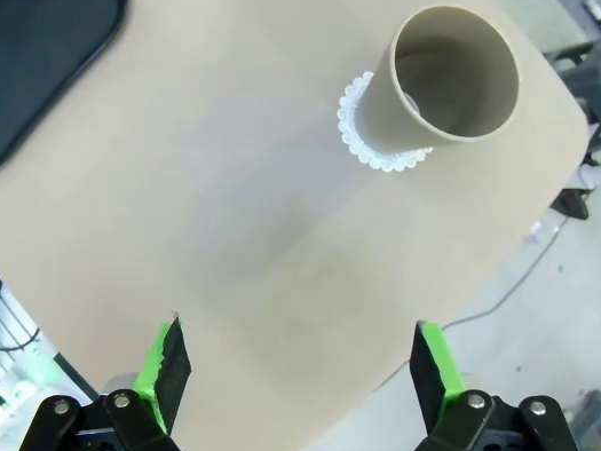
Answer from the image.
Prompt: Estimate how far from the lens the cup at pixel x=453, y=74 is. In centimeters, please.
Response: Roughly 28.9 cm

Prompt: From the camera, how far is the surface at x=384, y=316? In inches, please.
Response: Roughly 15.2 in

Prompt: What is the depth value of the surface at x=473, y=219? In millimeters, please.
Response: Roughly 388 mm

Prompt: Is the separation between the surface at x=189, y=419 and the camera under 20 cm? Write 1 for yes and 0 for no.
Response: 0

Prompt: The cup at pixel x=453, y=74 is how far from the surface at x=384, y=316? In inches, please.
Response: Roughly 9.0 in

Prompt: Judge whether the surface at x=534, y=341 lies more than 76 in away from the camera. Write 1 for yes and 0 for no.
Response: 0

